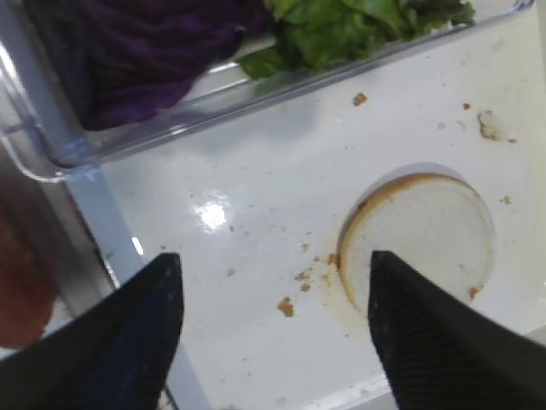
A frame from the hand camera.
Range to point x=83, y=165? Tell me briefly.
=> The depth of point x=83, y=165 is 0.147 metres.
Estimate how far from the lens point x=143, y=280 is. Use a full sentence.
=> From the viewpoint of this photo, point x=143, y=280 is 0.098 metres away.
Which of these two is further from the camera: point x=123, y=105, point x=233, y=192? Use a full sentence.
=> When point x=123, y=105 and point x=233, y=192 are compared by camera distance, the farther is point x=233, y=192.
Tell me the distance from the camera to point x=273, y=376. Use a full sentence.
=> Seen from the camera, point x=273, y=376 lies at a depth of 0.241 metres.
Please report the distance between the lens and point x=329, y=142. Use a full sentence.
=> The distance from the camera to point x=329, y=142 comes out to 0.210 metres.
